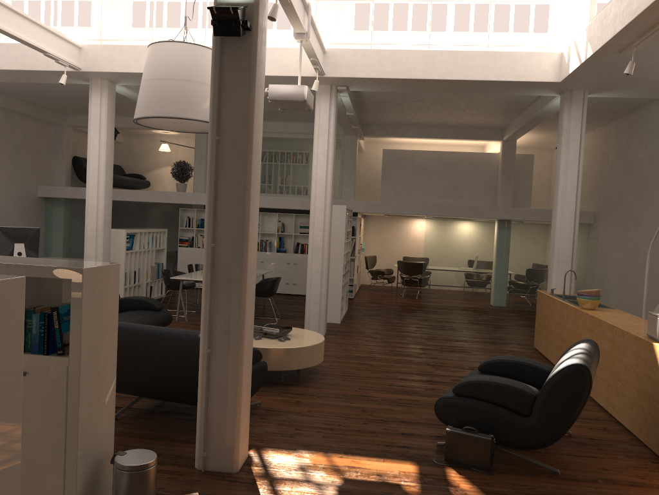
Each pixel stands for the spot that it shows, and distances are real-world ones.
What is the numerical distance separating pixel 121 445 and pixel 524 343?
8734 mm

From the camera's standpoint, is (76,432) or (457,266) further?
(457,266)

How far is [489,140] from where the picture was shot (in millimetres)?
17159

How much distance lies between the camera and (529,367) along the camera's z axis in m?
6.62

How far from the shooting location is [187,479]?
5018 mm

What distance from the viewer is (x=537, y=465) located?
5585 millimetres

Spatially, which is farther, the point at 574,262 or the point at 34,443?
the point at 574,262

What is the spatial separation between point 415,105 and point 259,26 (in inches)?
385

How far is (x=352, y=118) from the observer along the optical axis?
14.3 metres

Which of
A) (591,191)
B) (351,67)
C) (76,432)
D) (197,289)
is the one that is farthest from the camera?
(197,289)

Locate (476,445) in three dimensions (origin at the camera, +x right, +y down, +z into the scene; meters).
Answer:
(1.42, 1.91, 5.53)

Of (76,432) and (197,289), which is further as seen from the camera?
(197,289)

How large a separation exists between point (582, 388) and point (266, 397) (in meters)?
3.88

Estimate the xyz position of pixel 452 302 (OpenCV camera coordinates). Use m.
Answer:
(3.64, 1.63, 16.96)

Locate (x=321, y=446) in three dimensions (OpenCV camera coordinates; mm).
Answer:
(-83, 2058, 5897)

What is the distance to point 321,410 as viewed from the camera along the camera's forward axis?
704cm

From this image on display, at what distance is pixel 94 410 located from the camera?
4268mm

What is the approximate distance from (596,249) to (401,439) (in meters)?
11.7

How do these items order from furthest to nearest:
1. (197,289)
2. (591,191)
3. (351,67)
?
(197,289) → (591,191) → (351,67)

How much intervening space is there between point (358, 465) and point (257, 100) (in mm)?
3556

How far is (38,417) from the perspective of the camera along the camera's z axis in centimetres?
407

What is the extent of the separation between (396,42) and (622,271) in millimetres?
7830

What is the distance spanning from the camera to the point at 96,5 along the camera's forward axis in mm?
12113
